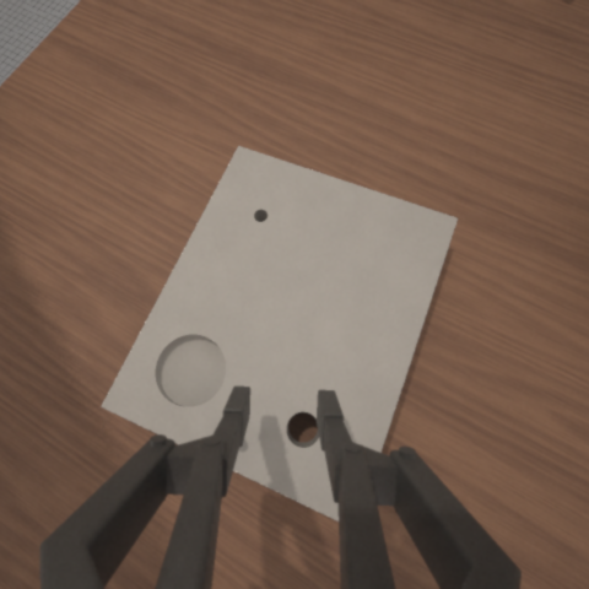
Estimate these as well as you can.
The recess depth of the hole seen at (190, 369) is 0.8 cm.
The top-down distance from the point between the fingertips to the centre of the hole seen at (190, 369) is 5.5 cm.
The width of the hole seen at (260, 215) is 0.9 cm.
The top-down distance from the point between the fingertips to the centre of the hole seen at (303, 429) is 1.4 cm.
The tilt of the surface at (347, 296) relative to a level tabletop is 0 degrees.
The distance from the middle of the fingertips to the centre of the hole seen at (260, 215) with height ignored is 11.1 cm.
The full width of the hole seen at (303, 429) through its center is 1.7 cm.
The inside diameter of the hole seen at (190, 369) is 3.9 cm.
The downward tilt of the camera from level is 73 degrees.
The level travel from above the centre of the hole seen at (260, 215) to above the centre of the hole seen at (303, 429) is 12.5 cm.
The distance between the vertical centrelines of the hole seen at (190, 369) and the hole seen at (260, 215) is 9.9 cm.
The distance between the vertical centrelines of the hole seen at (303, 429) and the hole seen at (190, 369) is 6.8 cm.
